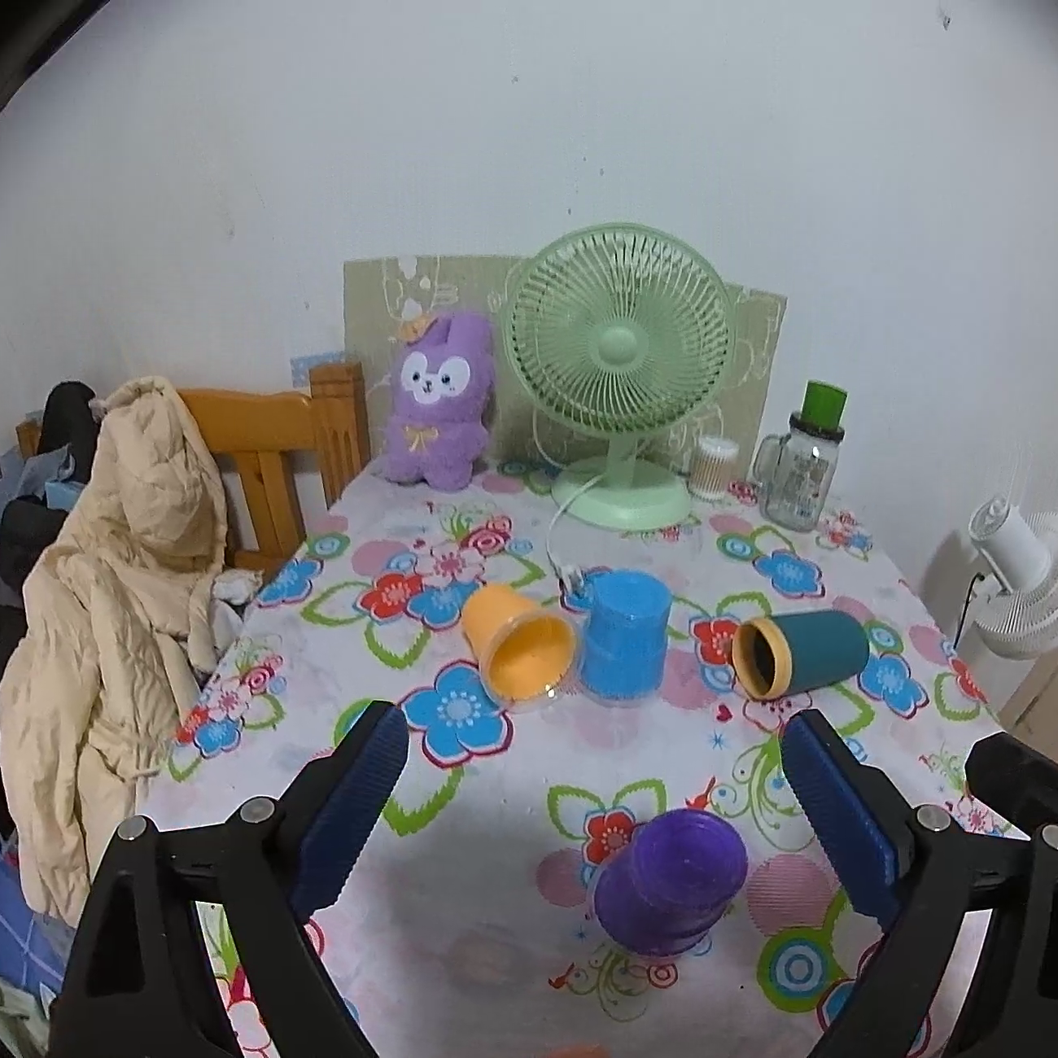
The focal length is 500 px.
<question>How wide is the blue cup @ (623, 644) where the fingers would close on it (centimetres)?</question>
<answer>5.6 centimetres</answer>
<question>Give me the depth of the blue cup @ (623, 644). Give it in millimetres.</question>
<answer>333 millimetres</answer>
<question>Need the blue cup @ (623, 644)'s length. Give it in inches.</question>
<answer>3.7 inches</answer>
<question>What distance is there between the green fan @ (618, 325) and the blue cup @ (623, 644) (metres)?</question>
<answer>0.274 metres</answer>
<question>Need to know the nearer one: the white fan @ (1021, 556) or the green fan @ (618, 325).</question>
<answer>the green fan</answer>
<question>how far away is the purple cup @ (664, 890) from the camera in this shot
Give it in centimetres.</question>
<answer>17.7 centimetres</answer>
